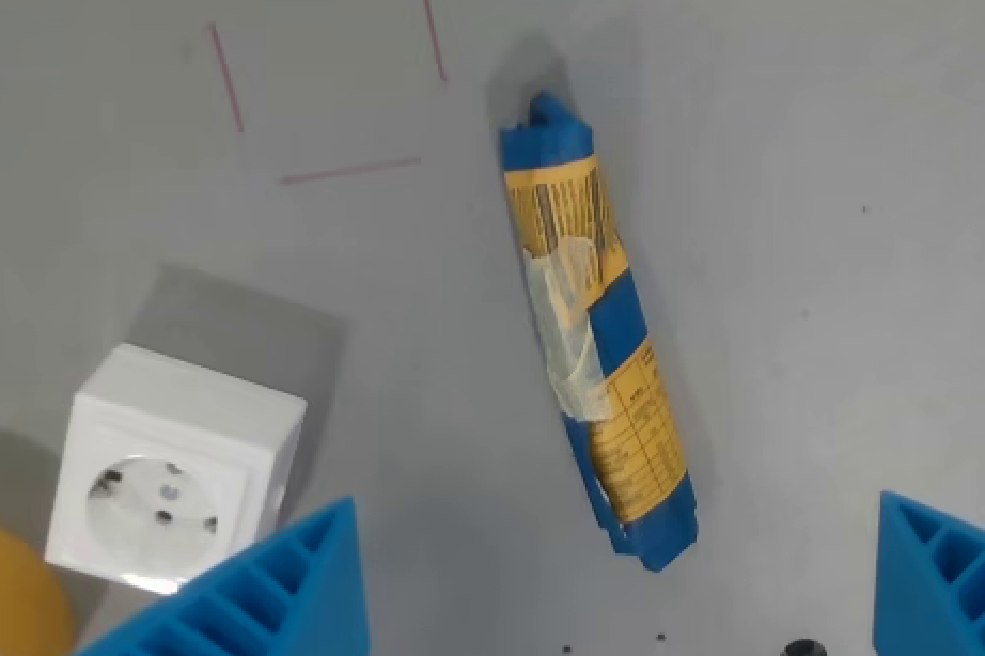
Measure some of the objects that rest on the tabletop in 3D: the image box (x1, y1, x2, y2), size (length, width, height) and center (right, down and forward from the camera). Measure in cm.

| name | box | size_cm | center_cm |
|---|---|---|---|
| blue and yellow wrapper | [500, 94, 697, 571] | [14.9, 3.2, 3.6] | [3.4, 0.5, 41.8] |
| white power socket | [45, 344, 308, 594] | [6.6, 6.4, 4.8] | [-10.1, 5.0, 43.6] |

